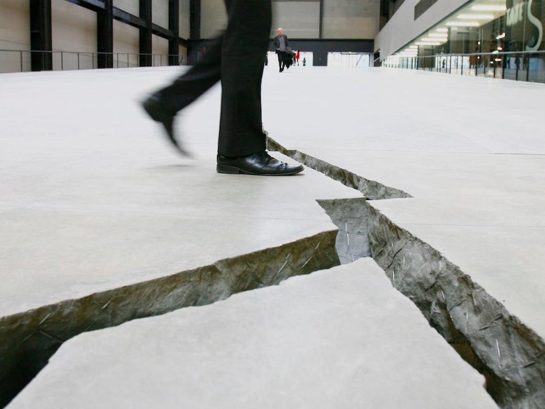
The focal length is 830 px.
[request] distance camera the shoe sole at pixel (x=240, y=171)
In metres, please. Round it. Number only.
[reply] 2.8
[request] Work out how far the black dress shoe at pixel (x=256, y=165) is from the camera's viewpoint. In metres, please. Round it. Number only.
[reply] 2.8
